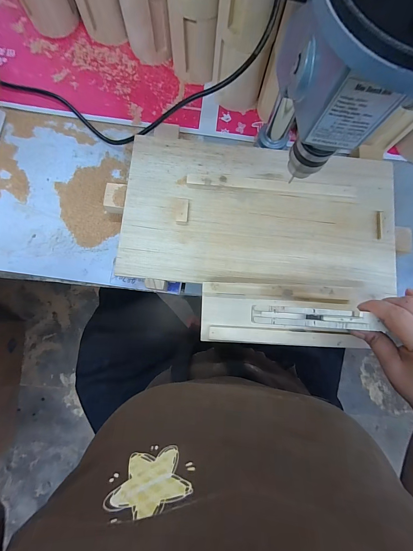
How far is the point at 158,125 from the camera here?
39.1cm

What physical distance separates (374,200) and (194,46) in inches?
13.58

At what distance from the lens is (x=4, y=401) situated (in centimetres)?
89.5

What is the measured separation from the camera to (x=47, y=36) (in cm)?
44.2

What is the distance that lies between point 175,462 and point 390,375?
0.703ft

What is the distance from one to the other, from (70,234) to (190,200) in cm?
18.5

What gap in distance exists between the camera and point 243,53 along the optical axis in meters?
0.340

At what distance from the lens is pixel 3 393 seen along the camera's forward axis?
894 mm

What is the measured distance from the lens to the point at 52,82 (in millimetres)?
429

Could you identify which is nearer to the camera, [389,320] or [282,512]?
[282,512]

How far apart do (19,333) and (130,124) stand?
90.0 cm

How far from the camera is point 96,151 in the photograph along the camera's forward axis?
41.3 cm

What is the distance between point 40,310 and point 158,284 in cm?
91.0

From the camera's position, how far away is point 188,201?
1.194ft

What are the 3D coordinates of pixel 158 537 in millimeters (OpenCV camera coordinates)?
(-22, 121, 121)

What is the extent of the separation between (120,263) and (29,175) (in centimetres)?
20.9

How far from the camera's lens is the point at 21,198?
1.293 ft

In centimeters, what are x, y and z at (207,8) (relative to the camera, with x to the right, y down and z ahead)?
(0.1, -33.9, 33.3)

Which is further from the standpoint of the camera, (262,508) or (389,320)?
(389,320)

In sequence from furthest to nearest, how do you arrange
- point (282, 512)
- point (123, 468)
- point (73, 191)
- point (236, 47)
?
point (73, 191), point (236, 47), point (123, 468), point (282, 512)

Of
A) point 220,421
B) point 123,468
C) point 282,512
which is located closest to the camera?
point 282,512

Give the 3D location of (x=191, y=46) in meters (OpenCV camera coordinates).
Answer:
(-0.022, -0.335, 0.383)

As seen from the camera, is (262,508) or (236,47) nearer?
(262,508)
